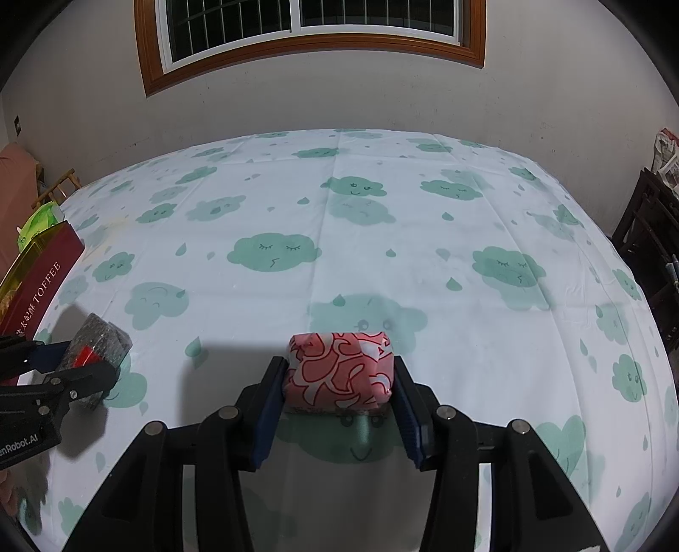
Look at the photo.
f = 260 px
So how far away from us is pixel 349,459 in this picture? 10 cm
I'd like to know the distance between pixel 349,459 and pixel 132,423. 12 cm
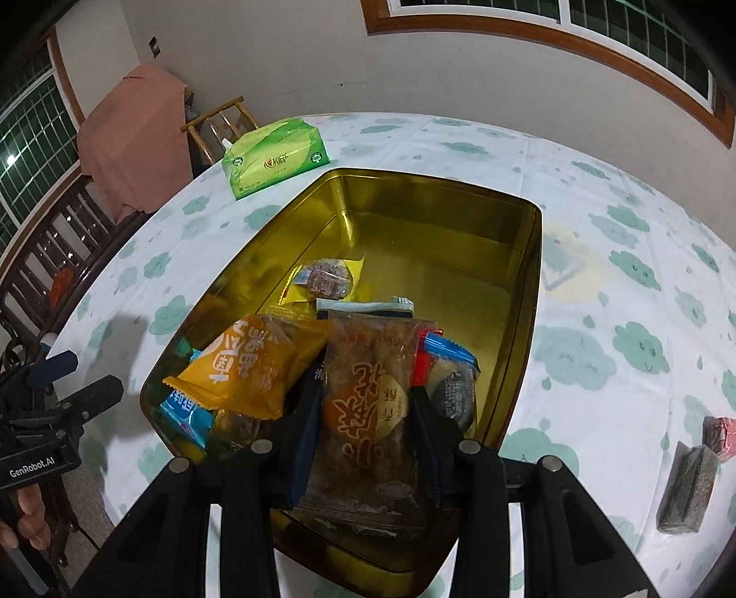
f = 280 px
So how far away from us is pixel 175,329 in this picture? 21 cm
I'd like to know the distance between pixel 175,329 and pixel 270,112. 161 cm
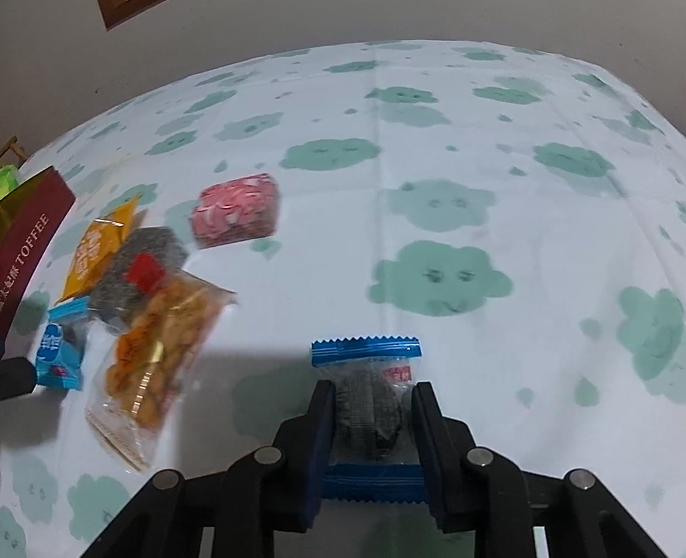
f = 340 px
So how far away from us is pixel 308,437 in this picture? 8 cm
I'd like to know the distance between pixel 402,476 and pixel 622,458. 9 cm
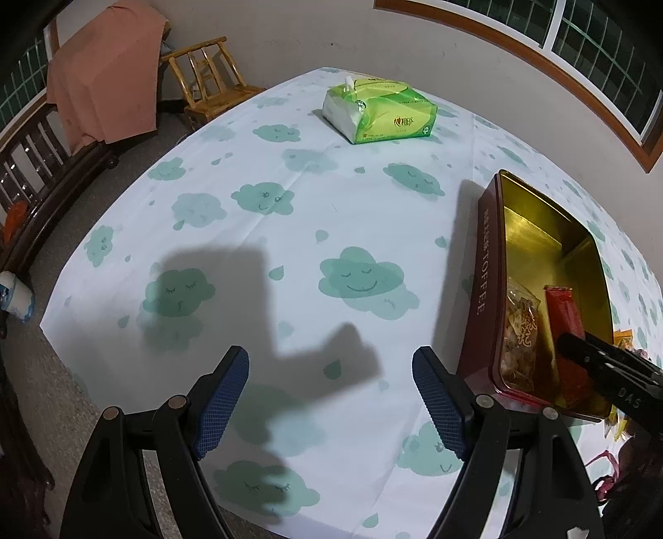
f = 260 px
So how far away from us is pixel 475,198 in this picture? 26 cm
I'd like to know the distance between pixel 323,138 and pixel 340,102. 5 cm
